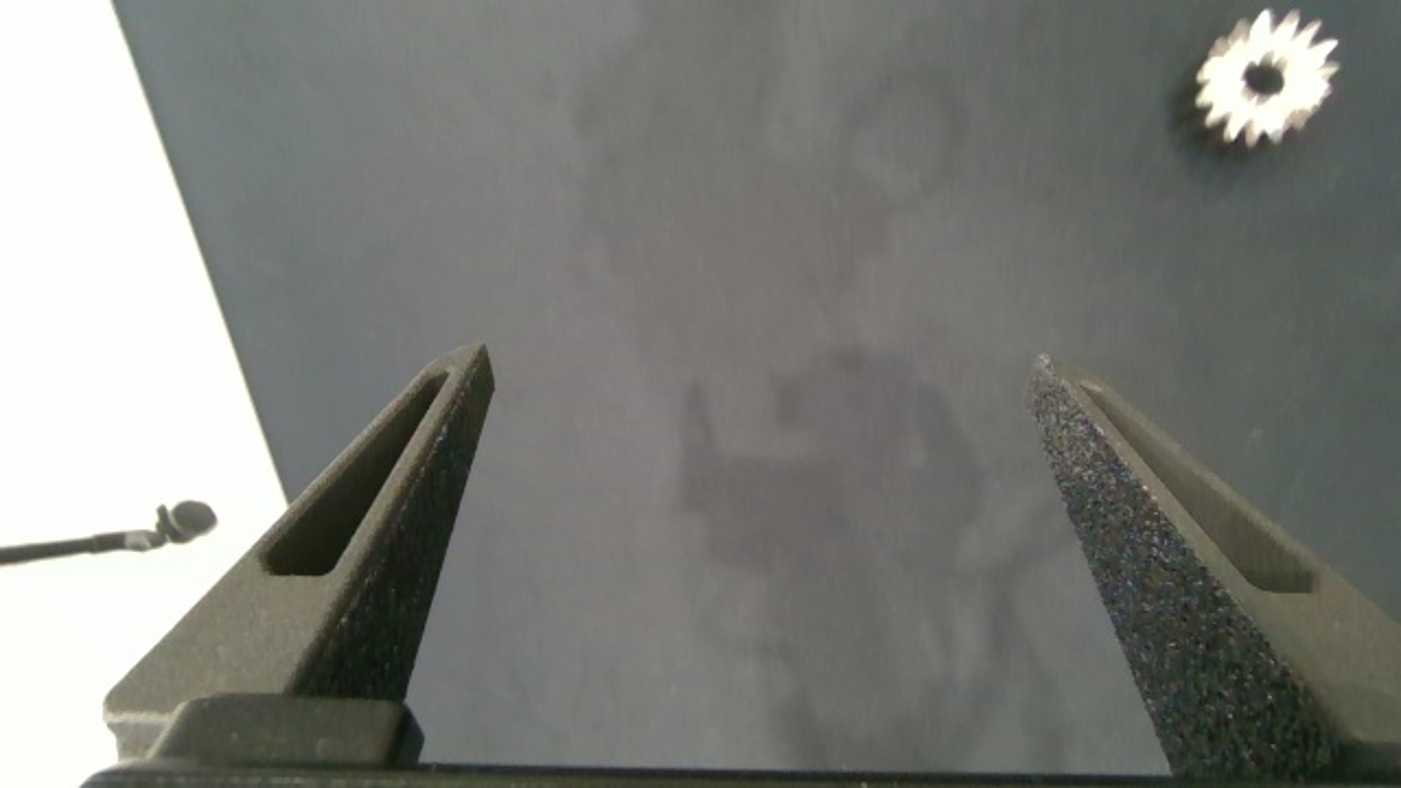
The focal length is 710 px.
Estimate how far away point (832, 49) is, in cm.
30.3
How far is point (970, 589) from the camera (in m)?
0.311
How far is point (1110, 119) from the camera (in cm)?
28.5
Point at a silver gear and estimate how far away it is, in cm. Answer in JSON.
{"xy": [1257, 112], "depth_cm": 25.2}
